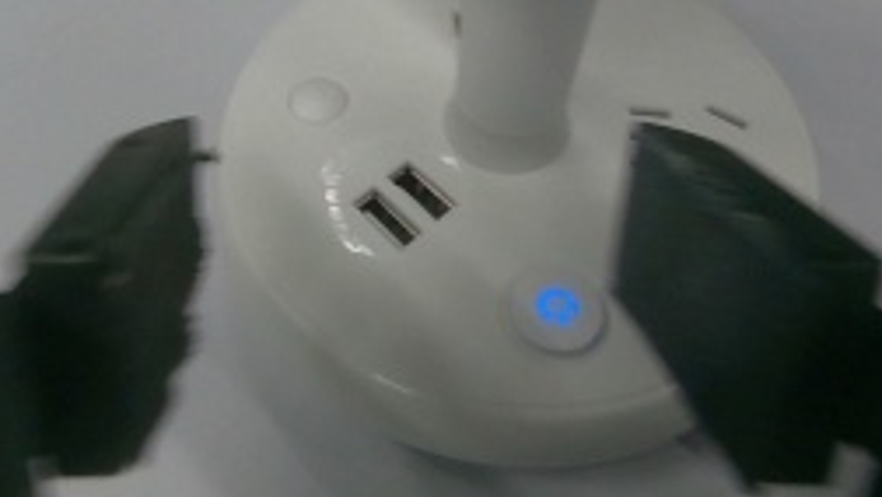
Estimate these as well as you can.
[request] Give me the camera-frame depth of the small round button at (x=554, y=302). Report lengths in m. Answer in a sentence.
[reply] The camera is separated from the small round button at (x=554, y=302) by 0.13m.
